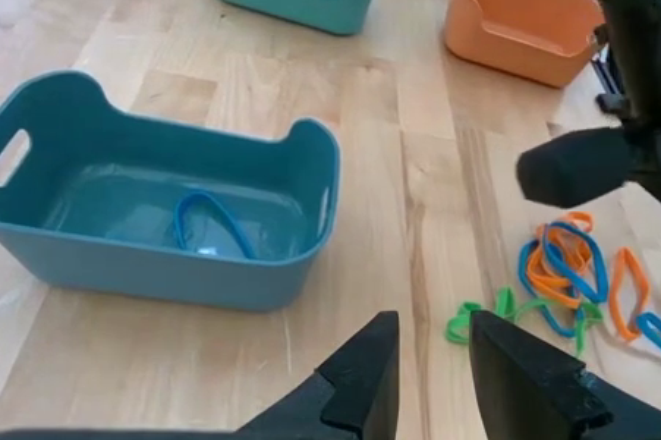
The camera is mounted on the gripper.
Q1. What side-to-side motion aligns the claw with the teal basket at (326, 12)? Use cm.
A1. 6.7 centimetres to the left, approximately.

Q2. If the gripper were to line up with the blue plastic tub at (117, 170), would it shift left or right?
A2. Left, that's it.

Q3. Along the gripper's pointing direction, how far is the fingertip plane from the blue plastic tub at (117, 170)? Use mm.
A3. Something like 178 millimetres.

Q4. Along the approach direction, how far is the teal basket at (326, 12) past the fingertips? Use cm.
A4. Close to 35.9 centimetres.

